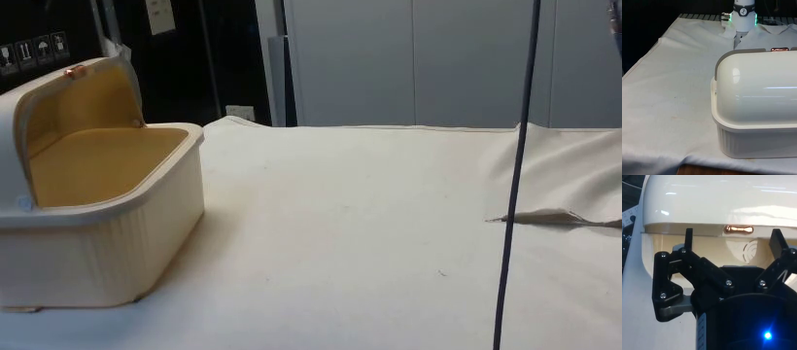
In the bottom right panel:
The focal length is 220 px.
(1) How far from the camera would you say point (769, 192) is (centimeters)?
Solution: Roughly 35.6 centimeters.
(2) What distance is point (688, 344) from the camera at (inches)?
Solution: Roughly 24.6 inches.
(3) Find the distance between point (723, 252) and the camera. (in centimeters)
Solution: Roughly 61.0 centimeters.
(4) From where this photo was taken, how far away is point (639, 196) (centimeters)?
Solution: Roughly 136.6 centimeters.
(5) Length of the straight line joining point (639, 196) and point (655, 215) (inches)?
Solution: Roughly 44.7 inches.
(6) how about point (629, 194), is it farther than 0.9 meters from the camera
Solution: Yes.
